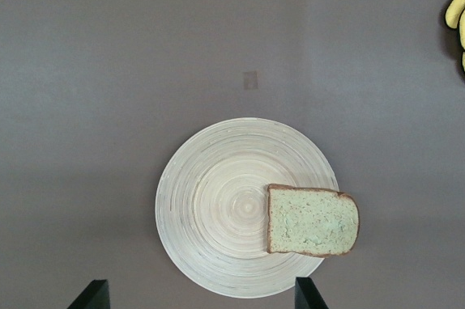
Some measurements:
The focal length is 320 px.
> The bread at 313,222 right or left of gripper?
right
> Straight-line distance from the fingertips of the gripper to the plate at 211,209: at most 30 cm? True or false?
false
